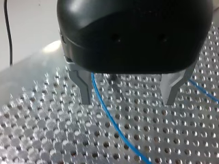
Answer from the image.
is the camera less than 80 centimetres away from the point at (208, 121)
Return JSON.
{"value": true}

What is the distance between the camera and the point at (33, 106) (centimetres)? Return JSON.
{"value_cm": 30.4}

What is the true 3D distance from the point at (33, 106) to the point at (208, 121) (centimetres)? Return JSON.
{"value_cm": 26.2}

What's the camera's distance to the point at (146, 123) (centimetres)? Return JSON.
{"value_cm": 30.5}

What's the depth of the point at (42, 83) in this frame (centimetres)? Return JSON.
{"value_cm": 32.5}

is the camera less than 60 centimetres away from the point at (101, 111)
Return JSON.
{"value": true}

What's the camera's distance to the point at (195, 147) (centimetres)? Return JSON.
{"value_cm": 29.1}

